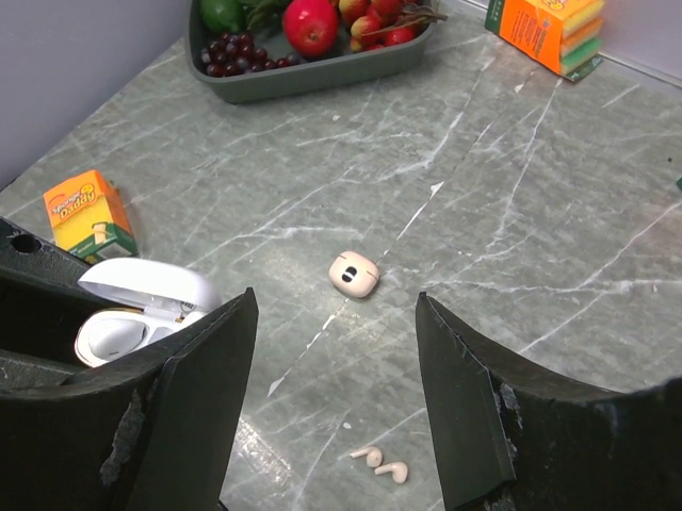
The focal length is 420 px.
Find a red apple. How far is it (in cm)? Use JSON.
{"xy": [311, 20], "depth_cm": 57.0}
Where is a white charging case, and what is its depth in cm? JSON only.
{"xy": [168, 297], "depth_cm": 14.4}
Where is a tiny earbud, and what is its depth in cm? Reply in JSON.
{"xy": [370, 451], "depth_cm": 40.9}
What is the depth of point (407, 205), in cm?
51.7
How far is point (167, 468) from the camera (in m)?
0.080
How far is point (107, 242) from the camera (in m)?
0.491
